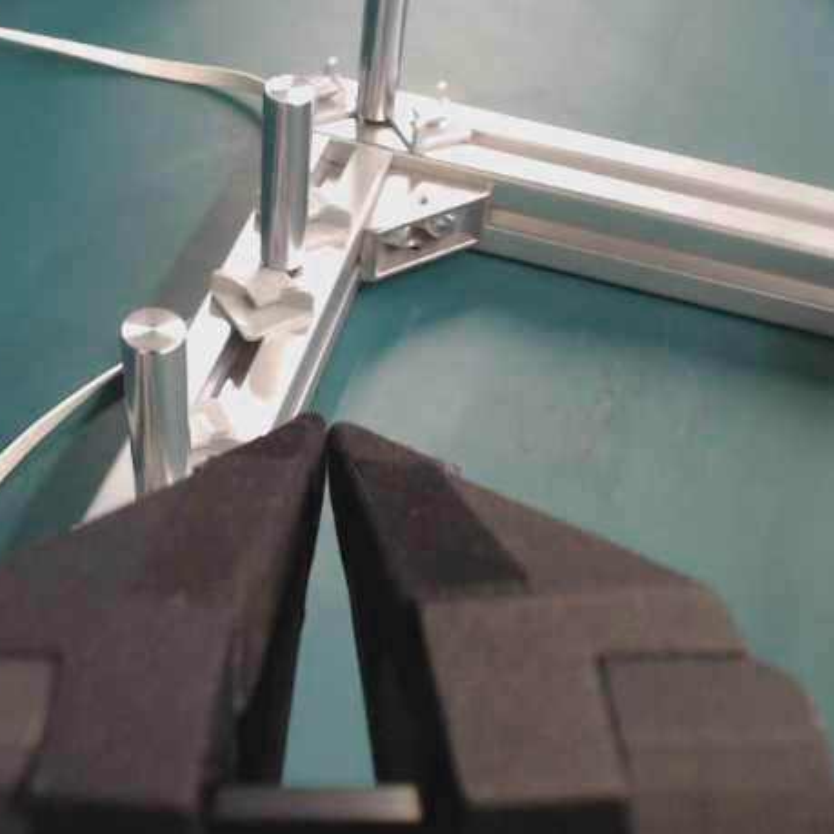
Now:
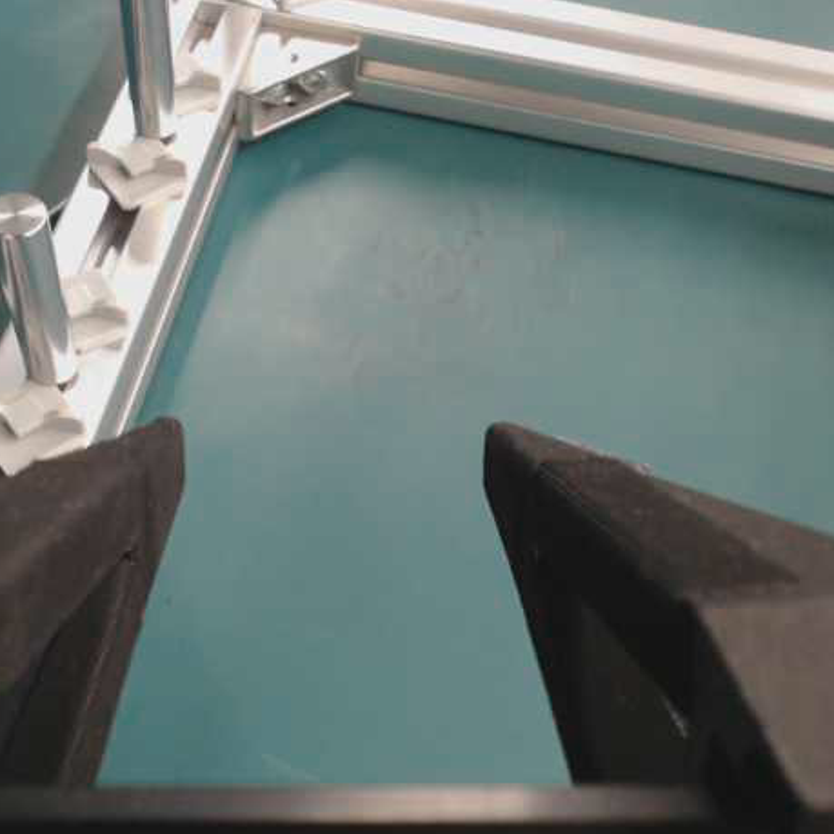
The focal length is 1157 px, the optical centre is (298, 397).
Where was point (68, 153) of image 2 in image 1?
[184, 284]
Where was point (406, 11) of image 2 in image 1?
[538, 162]
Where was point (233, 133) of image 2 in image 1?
[356, 273]
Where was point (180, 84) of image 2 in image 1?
[311, 217]
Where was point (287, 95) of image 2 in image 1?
[412, 238]
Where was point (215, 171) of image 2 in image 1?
[337, 310]
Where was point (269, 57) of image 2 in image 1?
[397, 199]
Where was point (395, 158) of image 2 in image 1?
[520, 310]
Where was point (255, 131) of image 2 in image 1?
[377, 273]
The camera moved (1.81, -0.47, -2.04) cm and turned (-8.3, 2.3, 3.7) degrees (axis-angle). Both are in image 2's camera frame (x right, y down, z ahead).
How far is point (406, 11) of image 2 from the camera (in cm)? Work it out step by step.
Match in image 1: (538, 162)
Lens distortion: small
Without the rotation = (538, 162) rotated by (8.3, -2.3, -3.7) degrees = (477, -31)
Disparity in x = 477 - 406 = 71 px
Pixels from centre = 477 - 298 = 179 px
Depth = (focal length * move right - pixels from centre * move ahead) / disparity = (1157 * 1.81 - 179 * (-2.04)) / 71 = (2094.17 - (-365.16)) / 71 = 2459.33 / 71 = 34.6 cm
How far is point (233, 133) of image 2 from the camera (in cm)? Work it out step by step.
Match in image 1: (356, 273)
Lens distortion: small
Without the rotation = (356, 273) rotated by (8.3, -2.3, -3.7) degrees = (297, 98)
Disparity in x = 297 - 233 = 64 px
Pixels from centre = 297 - 298 = -1 px
Depth = (focal length * move right - pixels from centre * move ahead) / disparity = (1157 * 1.81 - (-1) * (-2.04)) / 64 = (2094.17 - 2.04) / 64 = 2092.13 / 64 = 32.7 cm
